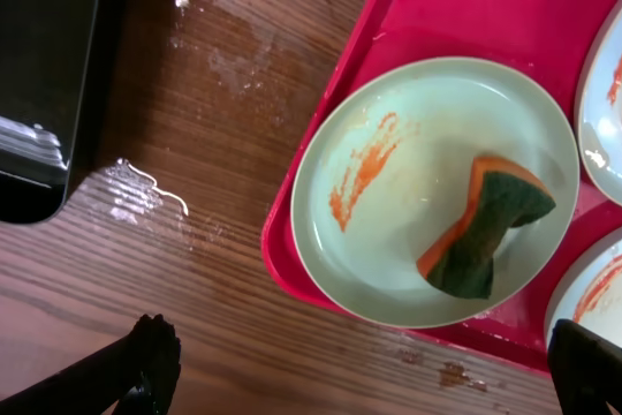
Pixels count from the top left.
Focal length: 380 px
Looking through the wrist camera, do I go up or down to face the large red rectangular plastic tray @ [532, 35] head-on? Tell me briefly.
In the picture, up.
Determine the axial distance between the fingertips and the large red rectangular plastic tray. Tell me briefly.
About 16.7 cm.
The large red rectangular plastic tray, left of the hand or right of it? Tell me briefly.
Right, no doubt.
